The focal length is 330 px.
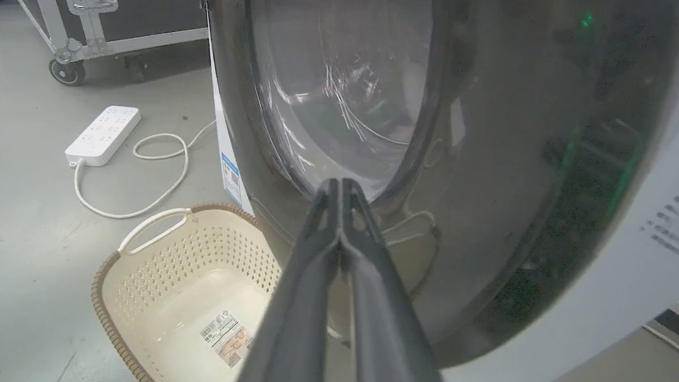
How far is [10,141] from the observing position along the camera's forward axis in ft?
2.630

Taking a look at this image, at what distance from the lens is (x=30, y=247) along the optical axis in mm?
603

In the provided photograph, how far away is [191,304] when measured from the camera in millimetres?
572

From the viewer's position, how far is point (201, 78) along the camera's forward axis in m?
1.186

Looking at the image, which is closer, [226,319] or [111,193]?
[226,319]

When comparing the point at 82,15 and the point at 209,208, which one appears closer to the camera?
the point at 209,208

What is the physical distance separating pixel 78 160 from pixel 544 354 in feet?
3.204

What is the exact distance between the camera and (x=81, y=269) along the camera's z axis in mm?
590

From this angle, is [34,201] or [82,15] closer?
[34,201]

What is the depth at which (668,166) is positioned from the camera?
0.568 feet

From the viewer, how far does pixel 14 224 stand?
63.1cm

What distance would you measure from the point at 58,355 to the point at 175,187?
391mm

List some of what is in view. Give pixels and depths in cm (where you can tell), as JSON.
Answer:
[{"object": "door", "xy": [506, 134]}, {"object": "washing machine", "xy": [672, 233], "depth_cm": 18.3}]

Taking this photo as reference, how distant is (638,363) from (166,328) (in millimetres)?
872

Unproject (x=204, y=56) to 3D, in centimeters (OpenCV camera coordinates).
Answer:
(-57.7, -57.6, 132.8)

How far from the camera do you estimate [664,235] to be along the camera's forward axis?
0.186 m

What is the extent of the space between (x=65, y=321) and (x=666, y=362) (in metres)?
1.109

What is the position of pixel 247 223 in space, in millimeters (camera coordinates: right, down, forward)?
(-154, 55, 542)
